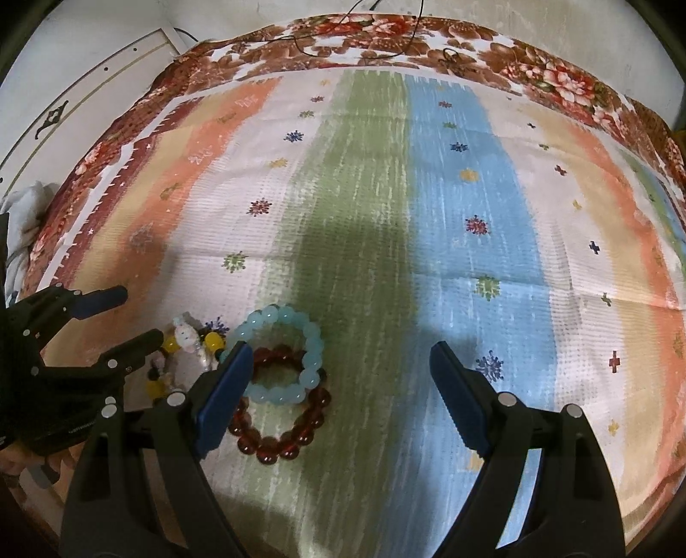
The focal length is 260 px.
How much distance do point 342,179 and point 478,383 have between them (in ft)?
0.675

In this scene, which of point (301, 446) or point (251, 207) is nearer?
point (301, 446)

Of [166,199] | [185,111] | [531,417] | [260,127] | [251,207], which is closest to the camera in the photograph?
[531,417]

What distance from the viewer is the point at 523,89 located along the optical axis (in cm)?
36.1

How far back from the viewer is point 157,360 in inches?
6.18

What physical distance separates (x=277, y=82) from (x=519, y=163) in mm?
419

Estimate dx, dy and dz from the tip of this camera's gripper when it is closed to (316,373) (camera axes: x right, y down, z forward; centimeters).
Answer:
(-1.6, 1.7, 1.1)

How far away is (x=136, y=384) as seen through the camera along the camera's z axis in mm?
148

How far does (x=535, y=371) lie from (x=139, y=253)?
360mm

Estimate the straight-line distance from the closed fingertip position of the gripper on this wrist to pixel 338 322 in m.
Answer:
0.041

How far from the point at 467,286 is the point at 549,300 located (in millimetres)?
74

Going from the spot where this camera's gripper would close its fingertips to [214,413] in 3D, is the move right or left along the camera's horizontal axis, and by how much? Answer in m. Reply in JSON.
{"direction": "left", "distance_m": 0.043}

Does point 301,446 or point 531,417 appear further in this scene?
point 301,446

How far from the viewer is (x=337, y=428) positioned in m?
0.137

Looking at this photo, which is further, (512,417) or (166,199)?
(166,199)

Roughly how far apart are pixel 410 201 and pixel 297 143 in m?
0.149

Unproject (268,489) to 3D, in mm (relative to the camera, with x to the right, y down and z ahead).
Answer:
(-46, 130, 118)

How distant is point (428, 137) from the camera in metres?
0.258

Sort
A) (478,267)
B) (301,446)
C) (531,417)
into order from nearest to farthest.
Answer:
(531,417) < (301,446) < (478,267)

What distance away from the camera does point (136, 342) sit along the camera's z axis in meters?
0.129

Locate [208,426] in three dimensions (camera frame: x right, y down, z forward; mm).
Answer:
(-42, 46, 65)

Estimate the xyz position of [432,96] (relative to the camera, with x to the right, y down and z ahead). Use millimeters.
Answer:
(135, -273, 311)

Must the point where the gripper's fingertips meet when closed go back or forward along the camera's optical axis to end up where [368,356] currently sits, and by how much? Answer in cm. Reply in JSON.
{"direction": "forward", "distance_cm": 2.7}

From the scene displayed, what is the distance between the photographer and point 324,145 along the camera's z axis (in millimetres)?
260

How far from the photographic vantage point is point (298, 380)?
14.0 centimetres

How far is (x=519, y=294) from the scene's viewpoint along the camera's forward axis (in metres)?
0.163

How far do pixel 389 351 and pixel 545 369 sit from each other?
0.116 m
